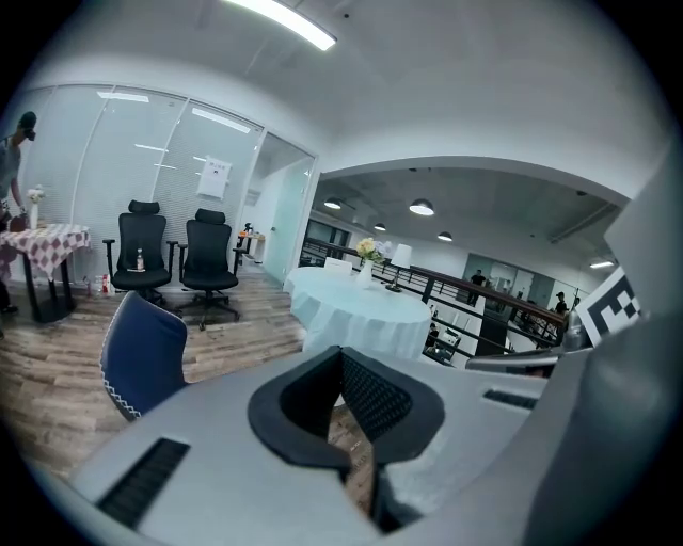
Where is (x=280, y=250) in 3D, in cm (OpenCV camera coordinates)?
(-110.1, -37.9, 285.3)

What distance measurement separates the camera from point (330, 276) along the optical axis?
1172 millimetres

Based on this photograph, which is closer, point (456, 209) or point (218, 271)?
point (218, 271)

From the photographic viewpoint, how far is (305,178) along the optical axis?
8.127 feet

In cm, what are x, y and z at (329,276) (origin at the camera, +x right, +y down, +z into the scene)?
(-7.8, 4.5, 116.6)

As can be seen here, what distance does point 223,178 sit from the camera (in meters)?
1.569

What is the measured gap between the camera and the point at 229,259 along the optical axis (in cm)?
191.8

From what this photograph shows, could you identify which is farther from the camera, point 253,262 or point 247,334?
point 253,262

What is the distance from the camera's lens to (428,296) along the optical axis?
1.400 metres

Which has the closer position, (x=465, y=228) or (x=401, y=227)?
(x=465, y=228)

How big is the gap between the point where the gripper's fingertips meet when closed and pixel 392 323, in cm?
61.0

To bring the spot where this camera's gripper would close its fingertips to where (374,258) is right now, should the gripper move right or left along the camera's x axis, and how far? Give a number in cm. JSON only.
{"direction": "right", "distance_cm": 21.5}

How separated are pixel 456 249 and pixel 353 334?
637.1 centimetres

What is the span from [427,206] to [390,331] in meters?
3.062

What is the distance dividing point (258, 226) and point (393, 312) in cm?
423.6

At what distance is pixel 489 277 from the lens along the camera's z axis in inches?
190.15

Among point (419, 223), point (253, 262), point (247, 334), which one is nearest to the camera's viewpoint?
point (247, 334)

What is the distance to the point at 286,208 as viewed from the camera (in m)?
2.813

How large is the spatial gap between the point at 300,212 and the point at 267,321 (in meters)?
1.738

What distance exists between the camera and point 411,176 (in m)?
3.925

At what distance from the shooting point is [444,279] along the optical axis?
52.85 inches

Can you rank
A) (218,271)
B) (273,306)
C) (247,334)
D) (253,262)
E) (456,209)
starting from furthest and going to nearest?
(456,209) > (253,262) > (273,306) > (218,271) > (247,334)

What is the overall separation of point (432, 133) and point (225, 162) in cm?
245.2

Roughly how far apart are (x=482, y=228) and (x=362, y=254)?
6.073 m

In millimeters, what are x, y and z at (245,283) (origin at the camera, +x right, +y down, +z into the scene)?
(-1597, 214, 2513)

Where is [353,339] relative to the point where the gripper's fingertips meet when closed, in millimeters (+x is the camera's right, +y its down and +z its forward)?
(50, 240, 540)

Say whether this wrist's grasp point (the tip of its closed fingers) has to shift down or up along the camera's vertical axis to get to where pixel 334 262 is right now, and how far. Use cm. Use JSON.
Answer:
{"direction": "up", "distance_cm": 12.3}
